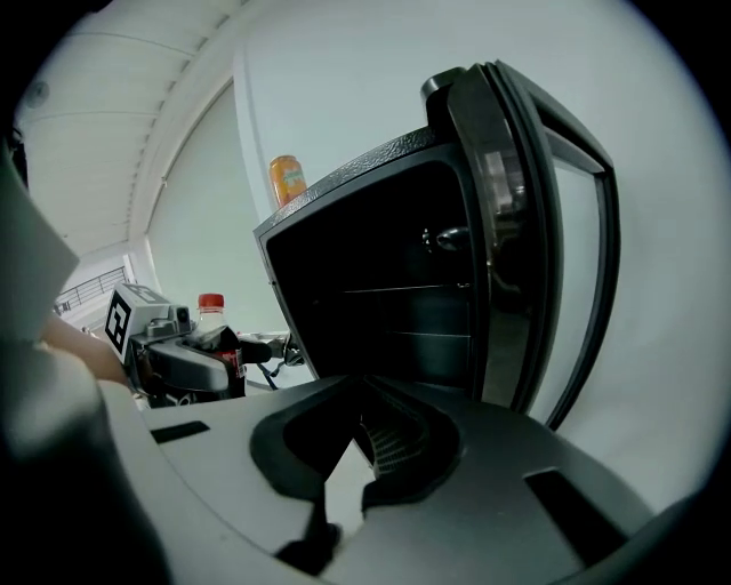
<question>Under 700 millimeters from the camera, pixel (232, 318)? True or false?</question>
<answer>false</answer>
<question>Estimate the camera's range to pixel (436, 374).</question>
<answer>567 millimeters</answer>
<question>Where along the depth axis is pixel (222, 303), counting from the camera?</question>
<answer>166 millimeters</answer>
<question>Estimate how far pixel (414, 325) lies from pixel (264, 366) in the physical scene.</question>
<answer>1242 millimeters</answer>
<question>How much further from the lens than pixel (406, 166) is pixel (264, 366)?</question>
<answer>1052 millimeters</answer>
